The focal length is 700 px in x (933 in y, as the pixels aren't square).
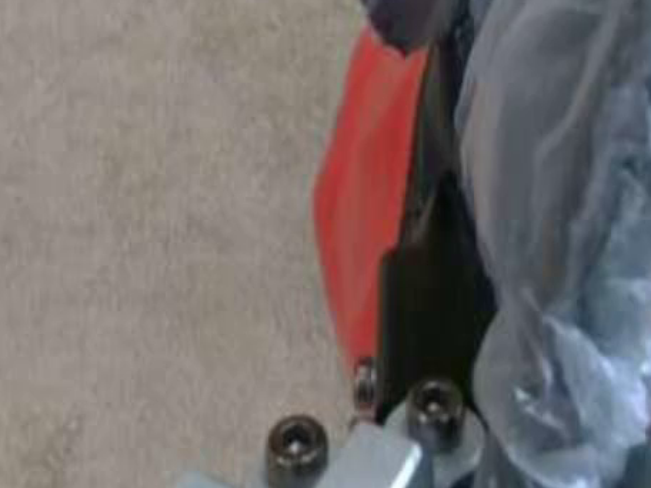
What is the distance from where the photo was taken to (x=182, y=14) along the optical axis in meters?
0.463

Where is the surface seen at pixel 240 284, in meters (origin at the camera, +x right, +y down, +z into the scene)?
(-0.052, 0.019, 0.445)

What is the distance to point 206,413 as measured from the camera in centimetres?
42.7

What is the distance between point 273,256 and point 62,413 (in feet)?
0.453

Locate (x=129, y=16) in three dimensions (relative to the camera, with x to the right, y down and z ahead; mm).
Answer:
(-122, -108, 453)

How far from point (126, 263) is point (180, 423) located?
3.06 inches

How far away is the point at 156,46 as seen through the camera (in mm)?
455

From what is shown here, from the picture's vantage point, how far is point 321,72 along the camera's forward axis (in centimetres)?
48.4

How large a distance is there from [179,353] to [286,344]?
0.065m

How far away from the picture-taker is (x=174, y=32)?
0.460m

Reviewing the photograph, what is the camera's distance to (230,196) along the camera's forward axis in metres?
0.452

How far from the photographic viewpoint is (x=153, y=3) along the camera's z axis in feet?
1.506

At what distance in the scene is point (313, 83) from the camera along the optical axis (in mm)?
480

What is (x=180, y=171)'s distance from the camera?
0.446 meters

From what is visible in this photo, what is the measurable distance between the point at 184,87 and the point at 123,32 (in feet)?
0.146

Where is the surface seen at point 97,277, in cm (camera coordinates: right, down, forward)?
(-13.1, 1.5, 42.2)
